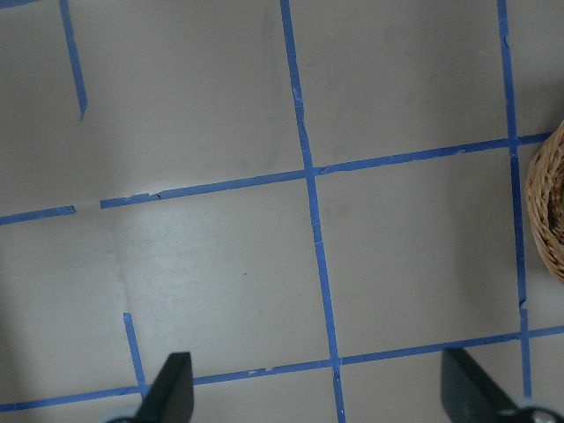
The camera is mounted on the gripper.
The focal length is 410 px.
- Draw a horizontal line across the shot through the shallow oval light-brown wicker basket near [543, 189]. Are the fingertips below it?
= yes
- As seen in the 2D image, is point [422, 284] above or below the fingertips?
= above
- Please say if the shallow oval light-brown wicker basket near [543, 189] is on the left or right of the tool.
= right
